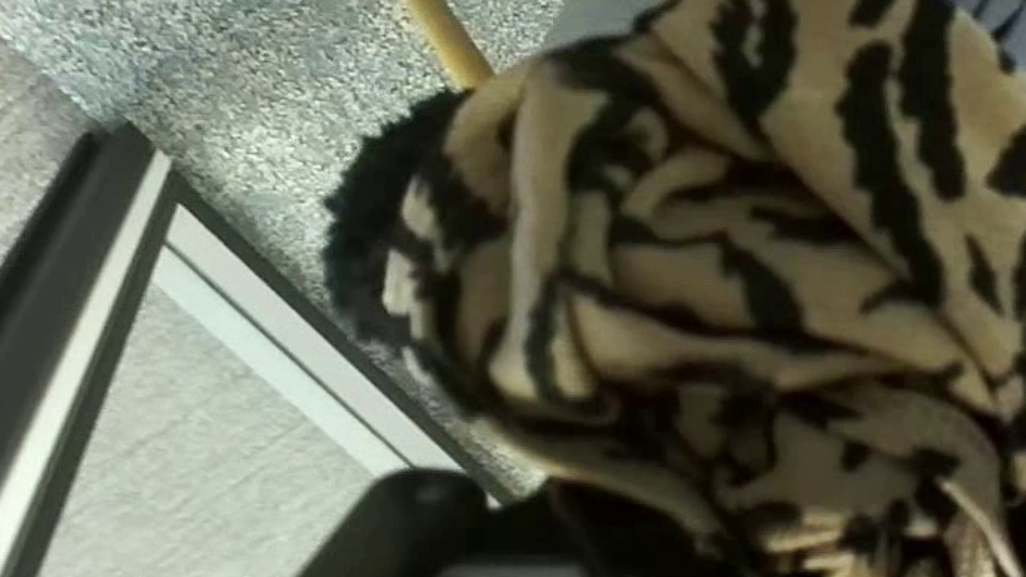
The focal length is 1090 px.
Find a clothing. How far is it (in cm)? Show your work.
Location: (776, 258)
Edge pixels: (642, 502), (970, 18)
Size in the image = √((970 - 642)² + (502 - 18)²) = 585 px
Physical size ≈ 6.4 cm
Distance = focal length × physical size / size in the image = 1090 × 6.4 / 585 = 11.9 cm
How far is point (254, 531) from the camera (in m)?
1.435
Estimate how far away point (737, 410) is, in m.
0.112
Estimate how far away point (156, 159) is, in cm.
112.2
